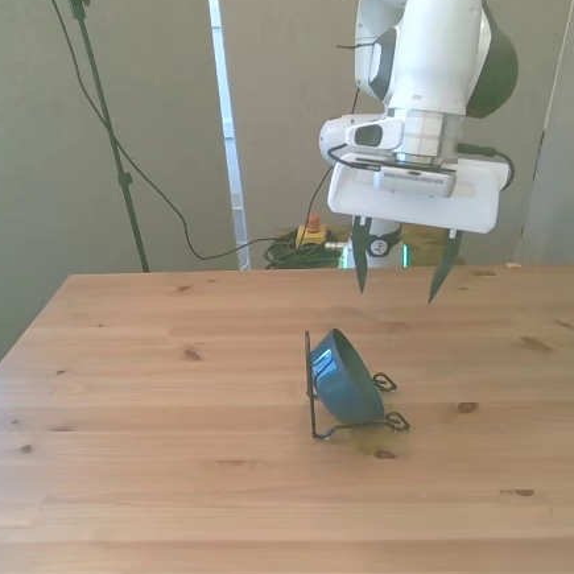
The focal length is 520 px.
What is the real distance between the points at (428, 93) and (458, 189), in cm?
11.4
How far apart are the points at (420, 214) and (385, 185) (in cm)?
5.3
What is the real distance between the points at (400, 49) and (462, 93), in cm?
8.2
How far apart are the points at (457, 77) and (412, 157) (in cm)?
9.2
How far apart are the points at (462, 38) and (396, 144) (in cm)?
12.0
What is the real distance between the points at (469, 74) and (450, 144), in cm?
7.2
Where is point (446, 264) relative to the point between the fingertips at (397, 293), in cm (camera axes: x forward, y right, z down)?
-3.9, 5.3, -3.5
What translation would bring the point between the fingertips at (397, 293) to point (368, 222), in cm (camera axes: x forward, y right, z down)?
-3.3, -4.2, -8.7
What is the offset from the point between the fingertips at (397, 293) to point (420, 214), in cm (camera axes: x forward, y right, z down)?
-5.8, 1.6, -9.3
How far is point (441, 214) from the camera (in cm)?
60.9
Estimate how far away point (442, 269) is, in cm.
63.7
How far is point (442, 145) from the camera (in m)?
0.566
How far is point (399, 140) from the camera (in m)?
0.572
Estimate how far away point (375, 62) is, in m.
0.618
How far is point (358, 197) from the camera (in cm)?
62.5
